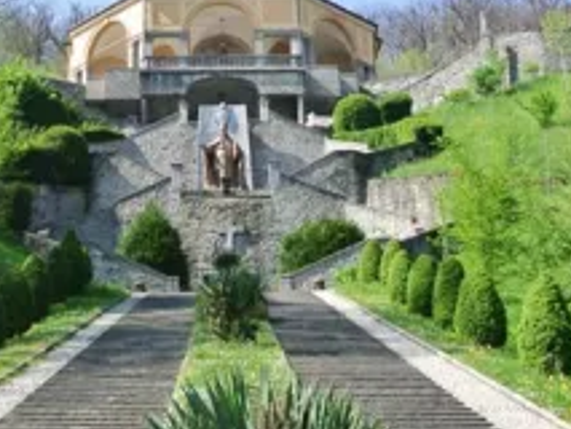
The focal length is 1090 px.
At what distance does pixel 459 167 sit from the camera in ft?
97.9

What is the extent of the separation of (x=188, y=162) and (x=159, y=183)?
4302mm

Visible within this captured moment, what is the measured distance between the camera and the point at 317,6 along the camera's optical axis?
5871cm

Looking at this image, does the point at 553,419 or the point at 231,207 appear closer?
the point at 553,419

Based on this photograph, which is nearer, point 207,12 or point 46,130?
point 46,130

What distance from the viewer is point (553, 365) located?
53.8 feet

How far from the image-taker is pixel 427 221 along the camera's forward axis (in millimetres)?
35865

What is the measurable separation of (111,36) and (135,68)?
28.7 feet

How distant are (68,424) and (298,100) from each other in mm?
39247

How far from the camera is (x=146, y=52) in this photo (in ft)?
183

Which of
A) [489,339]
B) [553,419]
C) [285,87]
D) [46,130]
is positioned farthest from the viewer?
[285,87]

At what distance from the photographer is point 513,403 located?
45.8 ft

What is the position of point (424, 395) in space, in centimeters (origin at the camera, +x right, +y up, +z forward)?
(181, -237, 1450)

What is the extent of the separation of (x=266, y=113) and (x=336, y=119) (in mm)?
4420

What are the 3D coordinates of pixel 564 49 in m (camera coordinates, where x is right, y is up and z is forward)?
(13.50, 8.03, 54.45)

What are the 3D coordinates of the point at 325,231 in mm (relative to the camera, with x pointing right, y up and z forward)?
(1254, -555, 35183)

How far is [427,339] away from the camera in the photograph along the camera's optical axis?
20610mm

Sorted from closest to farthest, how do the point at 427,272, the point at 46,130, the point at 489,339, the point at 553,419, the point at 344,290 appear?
the point at 553,419 < the point at 489,339 < the point at 427,272 < the point at 344,290 < the point at 46,130

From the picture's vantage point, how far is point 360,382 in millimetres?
15418

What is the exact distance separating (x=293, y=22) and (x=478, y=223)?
33152mm

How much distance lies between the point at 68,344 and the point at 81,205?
18.9m

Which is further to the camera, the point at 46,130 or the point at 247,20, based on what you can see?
the point at 247,20

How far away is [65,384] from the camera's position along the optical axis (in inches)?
592
